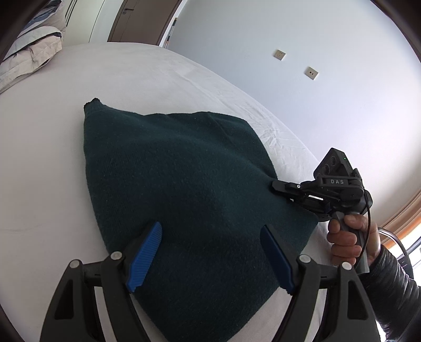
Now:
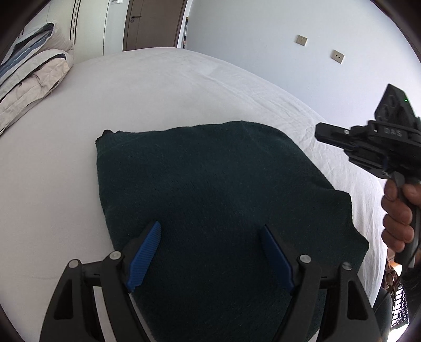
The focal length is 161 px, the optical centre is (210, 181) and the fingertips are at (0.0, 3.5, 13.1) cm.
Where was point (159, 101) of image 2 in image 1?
[140, 90]
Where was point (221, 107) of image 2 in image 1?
[191, 103]
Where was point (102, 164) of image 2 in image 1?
[90, 123]
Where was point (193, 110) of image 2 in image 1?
[168, 102]
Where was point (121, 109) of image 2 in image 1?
[106, 91]
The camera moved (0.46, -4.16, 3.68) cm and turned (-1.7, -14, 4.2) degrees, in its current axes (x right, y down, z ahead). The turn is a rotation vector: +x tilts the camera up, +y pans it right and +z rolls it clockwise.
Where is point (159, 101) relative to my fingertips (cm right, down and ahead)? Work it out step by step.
Match in image 1: (140, 90)
Lens distortion: too large to triangulate
Depth by eye ≈ 28.2 cm
Right of the camera ≈ -10.1 cm
Down from the camera ≈ -16.1 cm
From the fingertips = (right, down, depth) − fingertips = (-10.1, -16.1, 28.2) − (0.0, 3.5, 13.1) = (-10.1, -19.6, 15.1) cm
Is that point where the fingertips would close? no
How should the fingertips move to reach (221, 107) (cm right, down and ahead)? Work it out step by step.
Match in image 1: (191, 103)
Lens distortion: too large to triangulate
Depth by eye ≈ 30.2 cm
Right of the camera ≈ 2.3 cm
Down from the camera ≈ -15.1 cm
From the fingertips = (right, down, depth) − fingertips = (2.3, -15.1, 30.2) − (0.0, 3.5, 13.1) = (2.3, -18.6, 17.1) cm
Is that point where the fingertips would close? no
